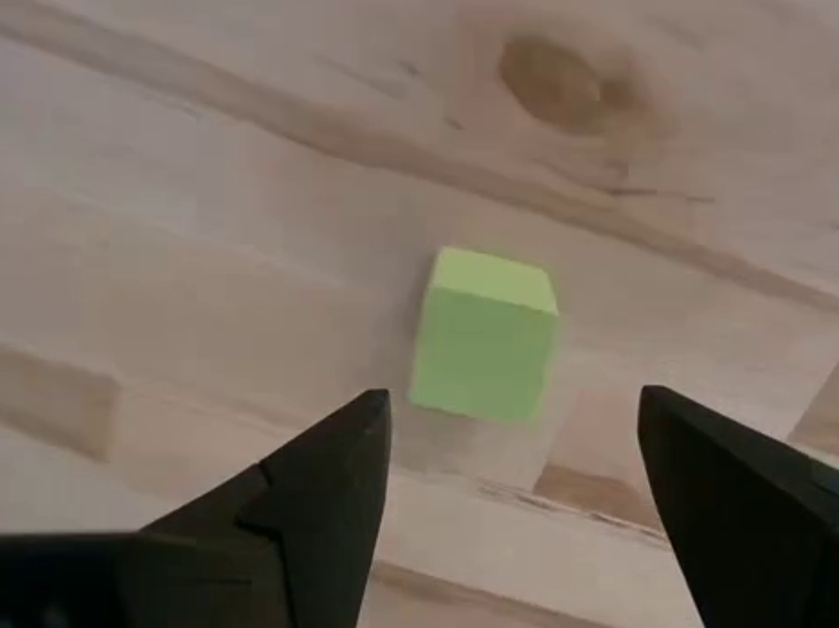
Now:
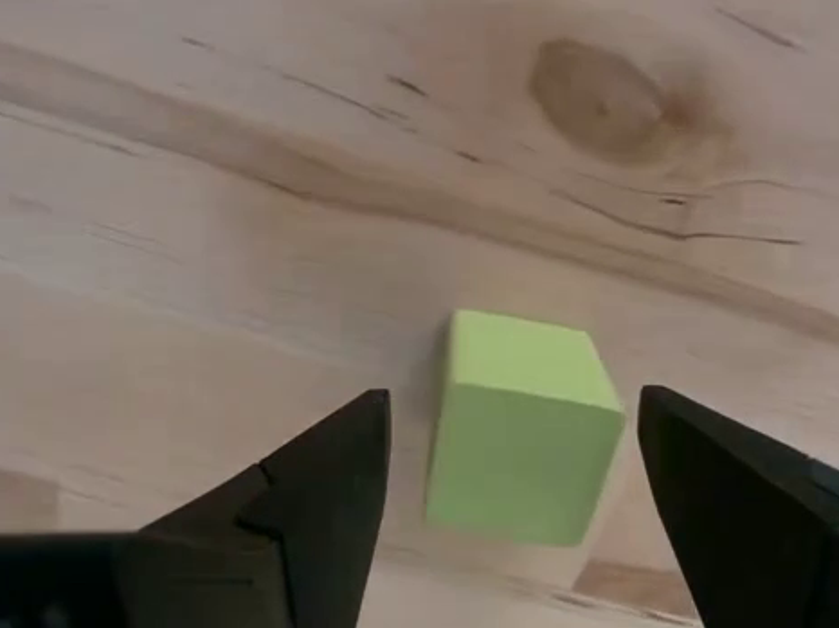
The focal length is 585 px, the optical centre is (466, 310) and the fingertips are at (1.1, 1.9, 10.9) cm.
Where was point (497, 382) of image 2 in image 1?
[465, 289]
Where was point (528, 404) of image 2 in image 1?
[487, 306]
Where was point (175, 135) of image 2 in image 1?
[234, 103]
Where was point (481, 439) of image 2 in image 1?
[452, 334]
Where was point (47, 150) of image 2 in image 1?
[138, 111]
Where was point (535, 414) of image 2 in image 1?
[493, 315]
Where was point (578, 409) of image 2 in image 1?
[528, 312]
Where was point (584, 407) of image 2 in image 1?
[532, 311]
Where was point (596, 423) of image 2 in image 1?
[541, 324]
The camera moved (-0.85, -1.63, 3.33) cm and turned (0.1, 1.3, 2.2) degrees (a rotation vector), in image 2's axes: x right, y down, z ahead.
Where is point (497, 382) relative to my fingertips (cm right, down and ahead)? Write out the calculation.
Match in image 1: (465, 289)
Lens distortion: small
With the camera's turn undone = (465, 289) rotated by (-0.1, -1.3, -2.2) degrees = (451, 290)
Parallax in y = 290 - 382 = -92 px
Pixels from centre = 290 - 310 = -20 px
Depth = (focal length * move down - pixels from centre * move ahead) / parallax = (585 * (-1.63) - (-20) * 3.33) / (-92) = (-953.55 - (-66.6)) / (-92) = -886.95 / (-92) = 9.6 cm
Right of the camera = (x - centre x) * depth / focal length = (497 - 466) * 9.6 / 585 = 0.5 cm
Down from the camera = (y - centre y) * depth / focal length = (382 - 310) * 9.6 / 585 = 1.2 cm
Offset = (right, down, depth) - fingertips = (0.5, 1.2, 9.6) - (1.1, 1.9, 10.9) = (-0.6, -0.7, -1.3) cm
If I closed now, would that point be between the fingertips? maybe
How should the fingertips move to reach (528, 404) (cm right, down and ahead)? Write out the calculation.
Match in image 1: (487, 306)
Lens distortion: small
With the camera's turn undone = (487, 306) rotated by (-0.1, -1.3, -2.2) degrees = (474, 306)
Parallax in y = 306 - 404 = -98 px
Pixels from centre = 306 - 310 = -4 px
Depth = (focal length * move down - pixels from centre * move ahead) / parallax = (585 * (-1.63) - (-4) * 3.33) / (-98) = (-953.55 - (-13.32)) / (-98) = -940.23 / (-98) = 9.6 cm
Right of the camera = (x - centre x) * depth / focal length = (528 - 466) * 9.6 / 585 = 1.0 cm
Down from the camera = (y - centre y) * depth / focal length = (404 - 310) * 9.6 / 585 = 1.5 cm
Offset = (right, down, depth) - fingertips = (1.0, 1.5, 9.6) - (1.1, 1.9, 10.9) = (-0.1, -0.4, -1.3) cm
If I closed now, would that point be between the fingertips? yes
